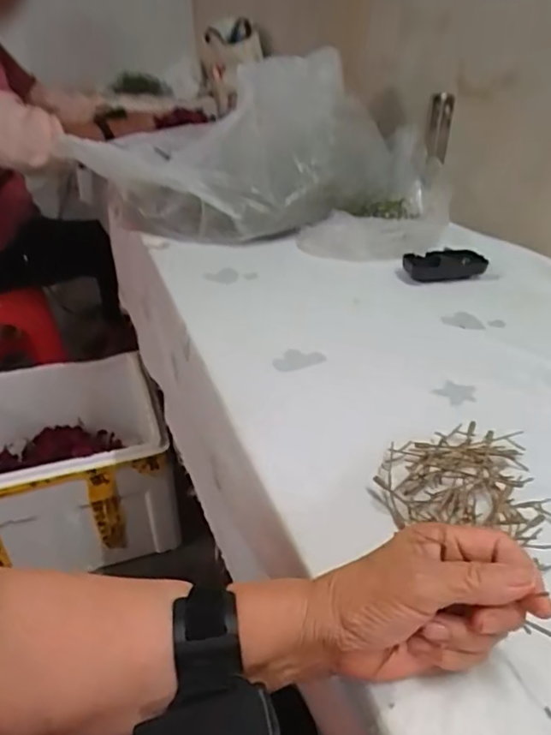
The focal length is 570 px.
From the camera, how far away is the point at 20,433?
134.0 centimetres

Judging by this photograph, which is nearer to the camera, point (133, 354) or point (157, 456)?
point (157, 456)

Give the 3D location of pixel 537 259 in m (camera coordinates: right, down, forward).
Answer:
(0.354, -0.145, 0.776)

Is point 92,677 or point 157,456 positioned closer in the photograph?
point 92,677

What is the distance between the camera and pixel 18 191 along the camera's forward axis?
1.24 meters

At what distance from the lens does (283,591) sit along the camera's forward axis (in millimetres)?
328

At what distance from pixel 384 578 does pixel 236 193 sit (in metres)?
0.62

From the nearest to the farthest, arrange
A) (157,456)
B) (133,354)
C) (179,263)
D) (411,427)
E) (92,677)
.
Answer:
(92,677) → (411,427) → (179,263) → (157,456) → (133,354)

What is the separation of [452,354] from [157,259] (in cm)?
42.6

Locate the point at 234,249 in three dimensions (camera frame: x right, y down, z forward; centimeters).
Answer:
(-5.8, -16.8, 82.2)

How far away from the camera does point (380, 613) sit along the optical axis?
298 millimetres

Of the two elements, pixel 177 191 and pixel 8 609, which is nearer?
pixel 8 609

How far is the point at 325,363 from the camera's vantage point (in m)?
0.59

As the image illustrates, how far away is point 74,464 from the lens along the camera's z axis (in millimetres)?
1077

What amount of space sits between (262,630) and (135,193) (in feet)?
2.27

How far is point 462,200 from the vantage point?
85.7 centimetres

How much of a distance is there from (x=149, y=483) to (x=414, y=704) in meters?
0.87

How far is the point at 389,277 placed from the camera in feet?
2.50

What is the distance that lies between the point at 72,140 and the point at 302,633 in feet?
2.71

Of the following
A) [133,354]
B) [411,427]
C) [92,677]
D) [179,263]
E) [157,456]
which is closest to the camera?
[92,677]

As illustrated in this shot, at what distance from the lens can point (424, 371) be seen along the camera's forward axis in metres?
0.59

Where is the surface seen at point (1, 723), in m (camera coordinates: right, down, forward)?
(-0.136, 0.176, 0.285)

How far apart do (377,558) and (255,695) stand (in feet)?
0.31
